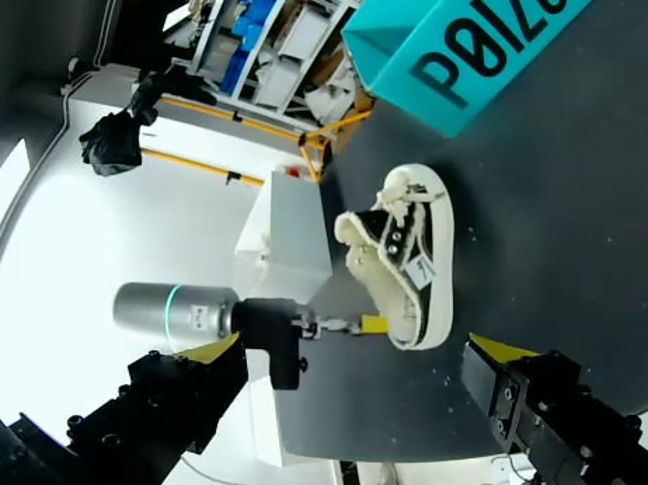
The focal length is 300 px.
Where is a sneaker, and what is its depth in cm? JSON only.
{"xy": [400, 241], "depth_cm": 35.0}
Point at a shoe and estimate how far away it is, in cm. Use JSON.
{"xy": [387, 480], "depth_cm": 115.3}
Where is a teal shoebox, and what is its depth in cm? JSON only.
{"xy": [456, 44], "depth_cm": 28.0}
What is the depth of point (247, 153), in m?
2.312
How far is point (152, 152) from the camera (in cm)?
135.1
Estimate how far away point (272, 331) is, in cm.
32.3
